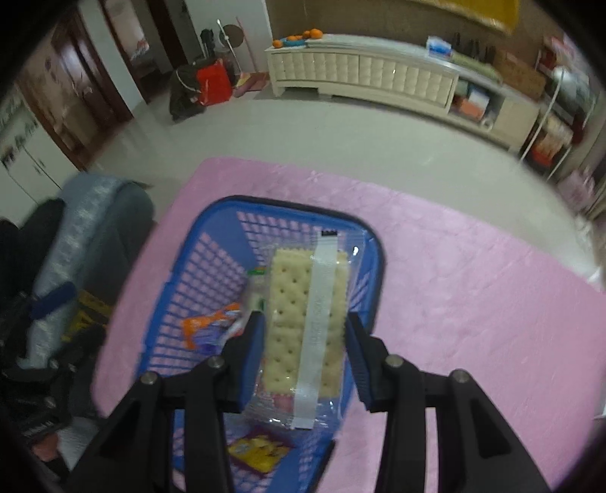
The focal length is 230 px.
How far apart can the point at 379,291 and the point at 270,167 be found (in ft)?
1.04

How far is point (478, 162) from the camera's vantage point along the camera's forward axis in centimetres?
89.9

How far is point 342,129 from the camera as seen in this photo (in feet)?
3.45

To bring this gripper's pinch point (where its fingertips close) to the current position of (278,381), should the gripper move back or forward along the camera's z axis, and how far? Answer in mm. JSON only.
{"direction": "back", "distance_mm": 29}

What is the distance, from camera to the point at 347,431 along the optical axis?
21.0 centimetres

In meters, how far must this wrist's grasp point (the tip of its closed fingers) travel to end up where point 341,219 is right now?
0.09

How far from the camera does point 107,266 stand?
44.6 cm

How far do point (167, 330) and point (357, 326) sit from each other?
0.580 ft

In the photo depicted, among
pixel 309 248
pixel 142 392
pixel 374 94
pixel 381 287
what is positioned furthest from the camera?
pixel 374 94

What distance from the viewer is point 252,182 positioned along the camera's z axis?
378 millimetres

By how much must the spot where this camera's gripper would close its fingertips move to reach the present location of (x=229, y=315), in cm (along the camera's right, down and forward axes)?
(-7.9, 2.3, 9.8)

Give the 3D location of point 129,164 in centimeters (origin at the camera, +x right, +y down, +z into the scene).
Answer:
(-128.9, -69.3, 124.2)

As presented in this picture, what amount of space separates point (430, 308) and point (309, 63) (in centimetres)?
139.9

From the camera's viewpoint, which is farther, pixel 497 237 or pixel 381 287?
pixel 497 237

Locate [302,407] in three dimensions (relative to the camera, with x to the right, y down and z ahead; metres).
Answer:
(-0.001, 0.074, 0.097)

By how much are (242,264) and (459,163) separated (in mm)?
1164

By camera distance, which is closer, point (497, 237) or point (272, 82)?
point (497, 237)

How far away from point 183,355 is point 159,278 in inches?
6.73

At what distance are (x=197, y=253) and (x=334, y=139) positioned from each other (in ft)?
3.37

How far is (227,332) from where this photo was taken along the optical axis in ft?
0.66

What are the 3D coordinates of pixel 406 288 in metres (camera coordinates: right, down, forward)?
(0.131, 0.039, 0.275)

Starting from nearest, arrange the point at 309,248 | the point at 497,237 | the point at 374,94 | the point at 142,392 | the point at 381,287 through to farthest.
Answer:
the point at 142,392 < the point at 309,248 < the point at 381,287 < the point at 497,237 < the point at 374,94

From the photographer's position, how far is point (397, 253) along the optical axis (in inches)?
11.64

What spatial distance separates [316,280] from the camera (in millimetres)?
110

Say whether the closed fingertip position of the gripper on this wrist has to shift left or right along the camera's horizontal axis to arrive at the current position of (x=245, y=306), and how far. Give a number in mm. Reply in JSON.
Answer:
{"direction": "left", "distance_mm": 61}

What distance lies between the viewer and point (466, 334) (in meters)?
0.24

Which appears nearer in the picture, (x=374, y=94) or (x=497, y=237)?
(x=497, y=237)
